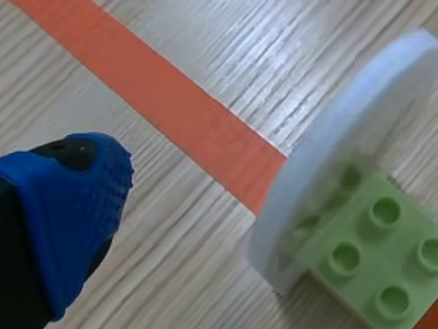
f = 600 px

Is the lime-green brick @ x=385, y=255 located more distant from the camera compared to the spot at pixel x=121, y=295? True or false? False
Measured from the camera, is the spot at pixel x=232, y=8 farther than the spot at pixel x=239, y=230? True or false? True
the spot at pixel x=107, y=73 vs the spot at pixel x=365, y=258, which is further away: spot at pixel x=107, y=73
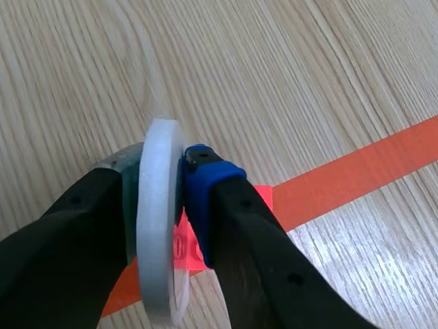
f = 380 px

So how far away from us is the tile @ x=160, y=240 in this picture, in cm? 9.3
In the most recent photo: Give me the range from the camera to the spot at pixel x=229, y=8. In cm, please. 19.5
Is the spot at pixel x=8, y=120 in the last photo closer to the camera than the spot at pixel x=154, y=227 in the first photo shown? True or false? True
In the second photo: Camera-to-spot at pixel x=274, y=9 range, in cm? 19.9
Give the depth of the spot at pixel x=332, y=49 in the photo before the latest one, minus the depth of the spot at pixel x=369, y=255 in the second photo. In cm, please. 2.7
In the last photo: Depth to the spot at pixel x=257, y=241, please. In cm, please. 7.7
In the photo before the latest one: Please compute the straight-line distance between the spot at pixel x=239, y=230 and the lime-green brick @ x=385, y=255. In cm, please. 5.0
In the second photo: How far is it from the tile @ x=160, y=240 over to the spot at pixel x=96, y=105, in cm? 10.0
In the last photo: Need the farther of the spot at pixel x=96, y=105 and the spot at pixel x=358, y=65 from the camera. spot at pixel x=358, y=65
